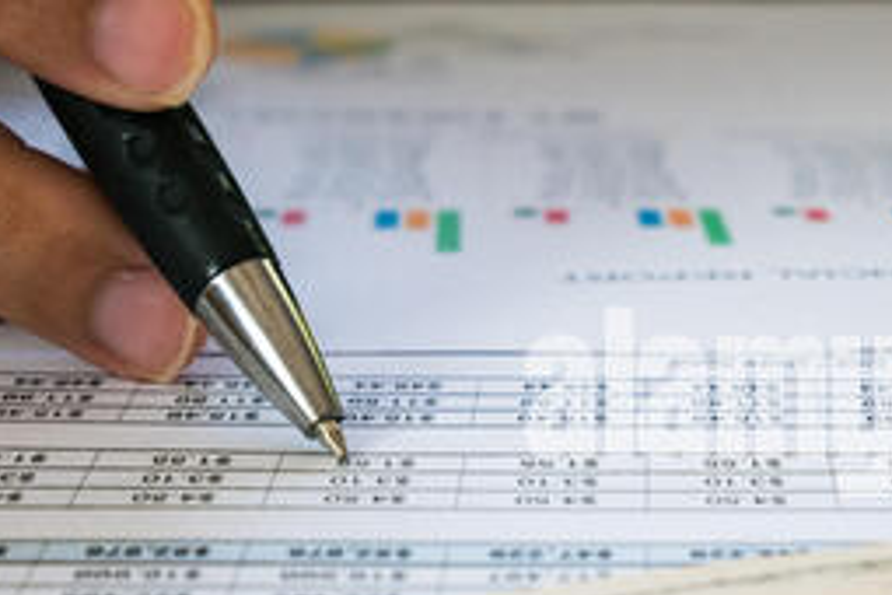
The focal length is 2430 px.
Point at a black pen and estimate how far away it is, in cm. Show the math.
Location: (208, 246)
Edge pixels: (43, 82), (344, 456)
Apparent size = √((344 - 43)² + (456 - 82)²) = 480 px
Actual size ≈ 4.8 cm
Distance from the camera = focal length × actual size / apparent size = 2430 × 4.8 / 480 = 24.3 cm
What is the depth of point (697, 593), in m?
0.23
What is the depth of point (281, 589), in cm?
22.5
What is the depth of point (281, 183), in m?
0.31
